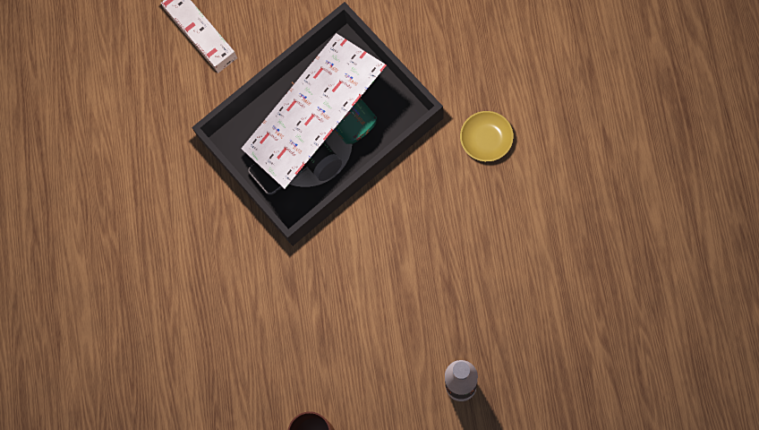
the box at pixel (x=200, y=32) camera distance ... 2.58 m.
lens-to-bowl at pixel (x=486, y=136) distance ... 2.52 m.
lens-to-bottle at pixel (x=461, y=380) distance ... 2.21 m.
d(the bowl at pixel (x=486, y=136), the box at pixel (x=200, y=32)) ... 0.62 m.
